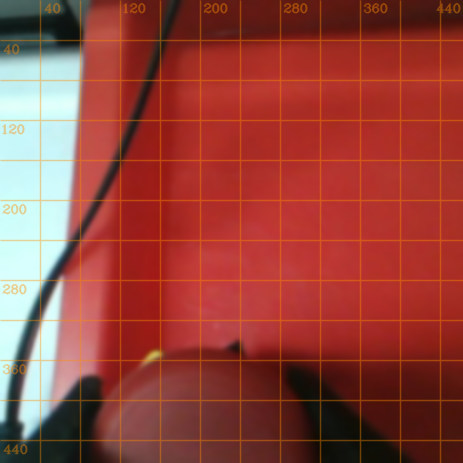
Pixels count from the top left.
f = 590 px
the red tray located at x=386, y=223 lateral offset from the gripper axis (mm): right by 59
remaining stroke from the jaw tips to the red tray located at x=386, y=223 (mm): 76
